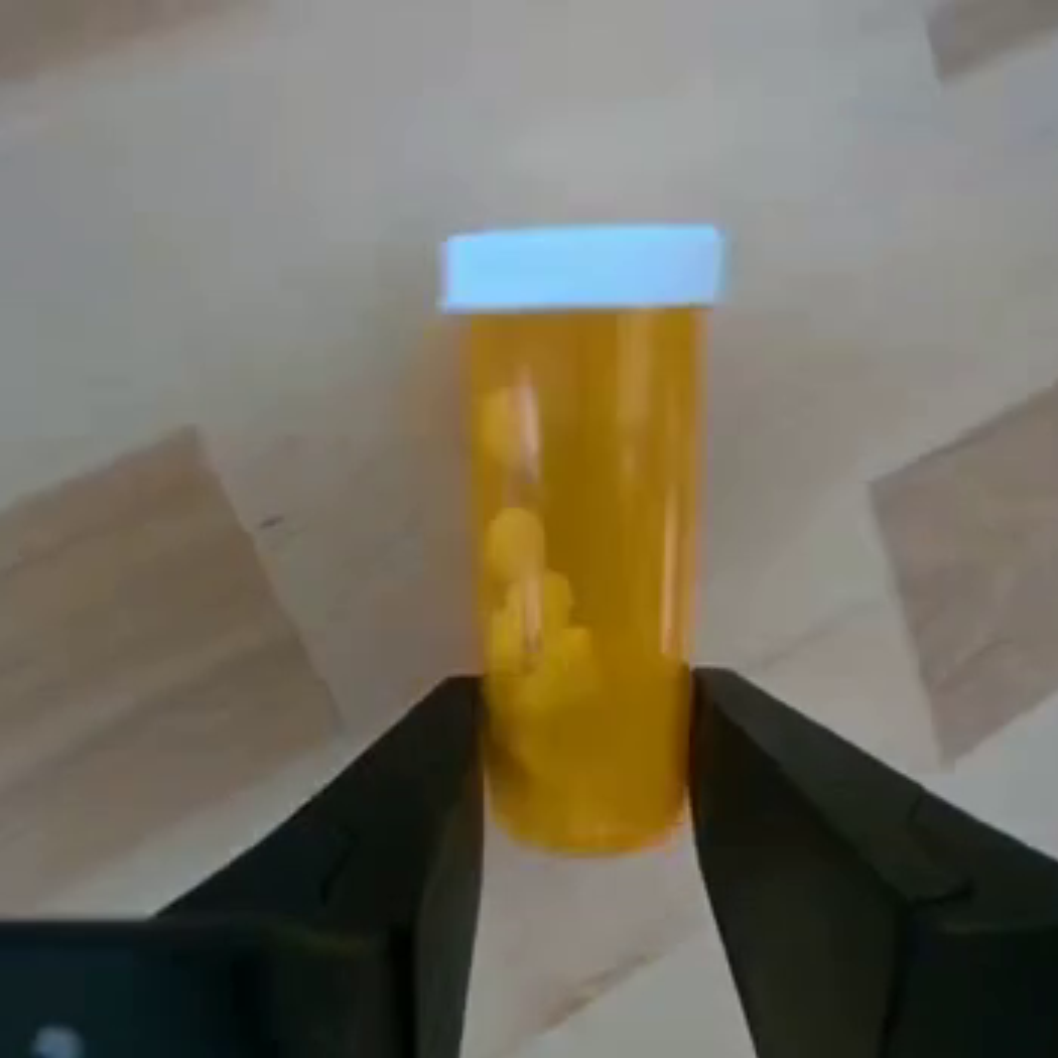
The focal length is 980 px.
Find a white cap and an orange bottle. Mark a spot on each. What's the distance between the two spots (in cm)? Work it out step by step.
White cap: pixel (630, 267), depth ≈ 8.2 cm
Orange bottle: pixel (581, 300), depth ≈ 8.3 cm
Difference in the image plane ≈ 0.5 cm
Depth difference = 8.3 - 8.2 = 0.1 cm
Straight-line distance = √(difference in the image plane² + depth difference²) = √(0.5² + 0.1²) = 0.5 cm
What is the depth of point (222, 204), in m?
0.093
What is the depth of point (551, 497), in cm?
8.8
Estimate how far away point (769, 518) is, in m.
0.123
